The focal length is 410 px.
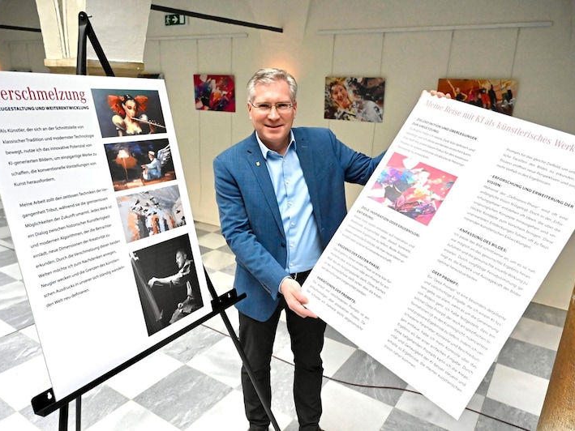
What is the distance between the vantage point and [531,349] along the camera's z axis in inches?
147

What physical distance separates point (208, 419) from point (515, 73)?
422 cm

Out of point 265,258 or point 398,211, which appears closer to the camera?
point 398,211

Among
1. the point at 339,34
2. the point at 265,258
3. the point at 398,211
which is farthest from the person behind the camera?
the point at 339,34

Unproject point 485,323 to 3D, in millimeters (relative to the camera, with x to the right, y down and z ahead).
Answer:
(584, 320, 1235)

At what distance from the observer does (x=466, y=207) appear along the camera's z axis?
1377 mm

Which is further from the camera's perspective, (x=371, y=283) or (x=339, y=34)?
(x=339, y=34)

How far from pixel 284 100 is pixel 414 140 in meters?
0.57

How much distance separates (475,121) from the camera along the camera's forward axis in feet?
4.88

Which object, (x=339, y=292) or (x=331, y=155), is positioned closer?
(x=339, y=292)

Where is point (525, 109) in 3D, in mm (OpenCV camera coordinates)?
(2418, -1074, 4249)

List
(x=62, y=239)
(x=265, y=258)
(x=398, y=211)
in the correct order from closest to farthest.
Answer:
(x=62, y=239)
(x=398, y=211)
(x=265, y=258)

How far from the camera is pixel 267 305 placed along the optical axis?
81.4 inches

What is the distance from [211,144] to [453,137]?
213 inches

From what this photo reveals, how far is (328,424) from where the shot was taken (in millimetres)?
2734

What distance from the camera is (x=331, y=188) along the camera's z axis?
6.74 ft

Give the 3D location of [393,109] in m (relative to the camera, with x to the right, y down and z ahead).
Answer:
(1.26, -1.25, 4.92)

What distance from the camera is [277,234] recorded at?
1958 mm

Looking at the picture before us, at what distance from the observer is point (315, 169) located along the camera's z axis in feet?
6.57

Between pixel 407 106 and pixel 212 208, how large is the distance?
3.54 metres

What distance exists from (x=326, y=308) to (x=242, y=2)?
5.30 meters

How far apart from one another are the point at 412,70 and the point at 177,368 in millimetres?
3927

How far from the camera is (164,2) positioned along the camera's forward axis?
6.33m
